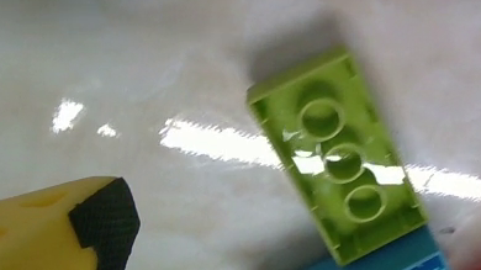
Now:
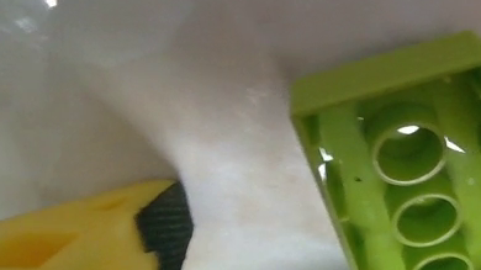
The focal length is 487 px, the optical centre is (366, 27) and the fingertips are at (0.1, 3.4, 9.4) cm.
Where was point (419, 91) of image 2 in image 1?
[317, 79]
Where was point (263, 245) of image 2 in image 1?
[252, 210]
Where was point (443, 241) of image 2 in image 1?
[358, 176]
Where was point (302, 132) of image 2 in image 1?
[257, 114]
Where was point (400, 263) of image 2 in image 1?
[340, 202]
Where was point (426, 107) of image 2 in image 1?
[323, 89]
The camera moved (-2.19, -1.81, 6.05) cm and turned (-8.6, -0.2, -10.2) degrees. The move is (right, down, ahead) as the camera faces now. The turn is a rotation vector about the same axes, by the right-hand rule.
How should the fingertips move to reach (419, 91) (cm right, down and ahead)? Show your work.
Same point in image 1: (317, 79)
Lens distortion: small
With the camera's turn undone = (317, 79) rotated by (8.6, 0.2, 10.2) degrees = (317, -3)
Parallax in x = 317 - 419 = -102 px
Pixels from centre = 317 - 366 = -49 px
Depth = (focal length * move right - pixels from centre * move ahead) / parallax = (487 * (-2.19) - (-49) * 6.05) / (-102) = (-1066.53 - (-296.45)) / (-102) = -770.08 / (-102) = 7.5 cm
Right of the camera = (x - centre x) * depth / focal length = (419 - 366) * 7.5 / 487 = 0.8 cm
Down from the camera = (y - centre y) * depth / focal length = (91 - 27) * 7.5 / 487 = 1.0 cm
From the fingertips = (right, down, depth) - fingertips = (0.8, 1.0, 7.5) - (0.1, 3.4, 9.4) = (0.7, -2.4, -1.9) cm
If I closed now, would that point be between the fingertips? no
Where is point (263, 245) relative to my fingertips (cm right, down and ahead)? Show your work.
Same point in image 1: (252, 210)
Lens distortion: small
With the camera's turn undone = (252, 210) rotated by (8.6, 0.2, 10.2) degrees = (235, 109)
Parallax in y = 109 - 245 = -136 px
Pixels from centre = 109 - 27 = 82 px
Depth = (focal length * move down - pixels from centre * move ahead) / parallax = (487 * (-1.81) - 82 * 6.05) / (-136) = (-881.47 - 496.1) / (-136) = -1377.57 / (-136) = 10.1 cm
Right of the camera = (x - centre x) * depth / focal length = (263 - 366) * 10.1 / 487 = -2.1 cm
Down from the camera = (y - centre y) * depth / focal length = (245 - 27) * 10.1 / 487 = 4.5 cm
From the fingertips = (right, down, depth) - fingertips = (-2.1, 4.5, 10.1) - (0.1, 3.4, 9.4) = (-2.2, 1.1, 0.7) cm
If I closed now, would that point be between the fingertips? maybe
